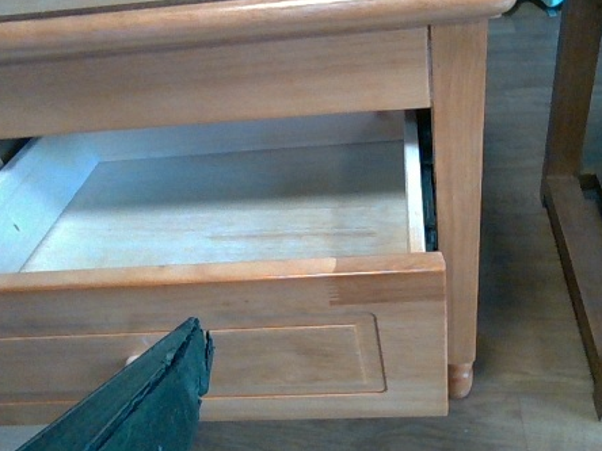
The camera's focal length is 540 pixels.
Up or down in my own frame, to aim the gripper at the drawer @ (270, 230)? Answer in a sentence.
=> Move down.
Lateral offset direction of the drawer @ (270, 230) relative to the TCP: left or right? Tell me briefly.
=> Left.
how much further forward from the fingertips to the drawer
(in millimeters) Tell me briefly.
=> Estimated 322 mm.
